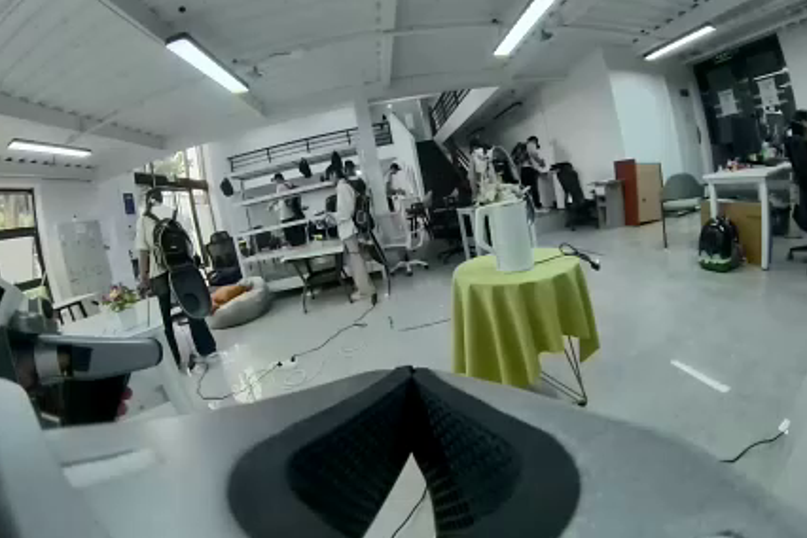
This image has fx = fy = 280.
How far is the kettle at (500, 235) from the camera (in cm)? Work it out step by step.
Real size ≈ 20.2 cm
Opposite edges: (476, 235), (533, 235)
Apparent size = 533 − 476 = 57 px
Distance from the camera = focal length × real size ÷ apparent size = 280 × 20.2 ÷ 57 = 99.2 cm
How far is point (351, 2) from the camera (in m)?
2.093
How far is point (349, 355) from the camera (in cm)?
184.7
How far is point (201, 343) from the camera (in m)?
2.139
